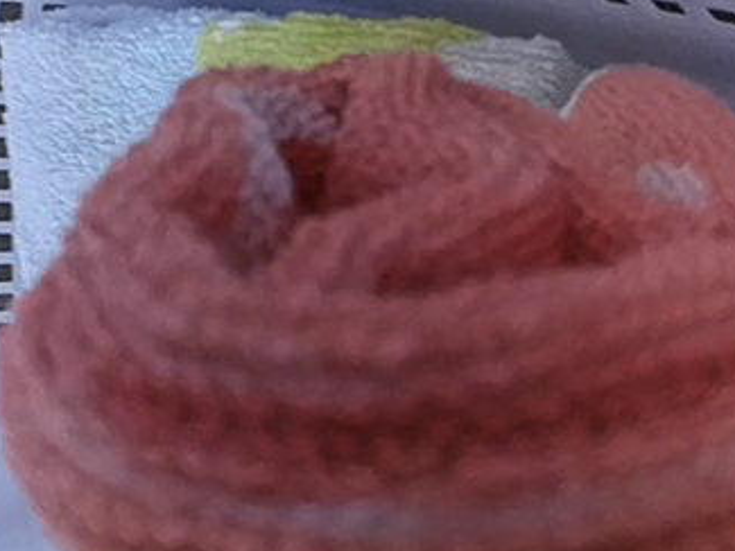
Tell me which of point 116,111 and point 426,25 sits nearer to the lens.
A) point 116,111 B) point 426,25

B

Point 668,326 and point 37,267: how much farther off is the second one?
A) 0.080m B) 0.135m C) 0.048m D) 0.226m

B

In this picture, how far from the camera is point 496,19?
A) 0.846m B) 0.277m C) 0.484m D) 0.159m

D

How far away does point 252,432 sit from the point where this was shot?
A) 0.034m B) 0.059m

B

